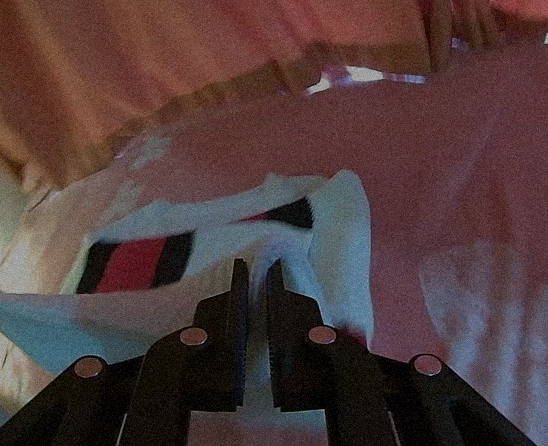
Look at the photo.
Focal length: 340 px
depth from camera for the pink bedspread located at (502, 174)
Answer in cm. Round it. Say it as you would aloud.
Thirty-two centimetres
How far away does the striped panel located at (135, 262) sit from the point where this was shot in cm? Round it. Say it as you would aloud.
Forty-four centimetres
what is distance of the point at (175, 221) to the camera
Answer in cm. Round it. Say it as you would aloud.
Forty-seven centimetres
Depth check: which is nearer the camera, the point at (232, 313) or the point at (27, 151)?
The point at (232, 313)
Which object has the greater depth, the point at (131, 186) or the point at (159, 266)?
The point at (131, 186)
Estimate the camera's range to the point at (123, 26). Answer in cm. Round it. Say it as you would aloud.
Forty-nine centimetres
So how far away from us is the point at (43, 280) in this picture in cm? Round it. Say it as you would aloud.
Fifty-three centimetres
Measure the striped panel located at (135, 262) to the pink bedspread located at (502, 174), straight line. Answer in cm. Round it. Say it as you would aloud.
Forty-eight centimetres
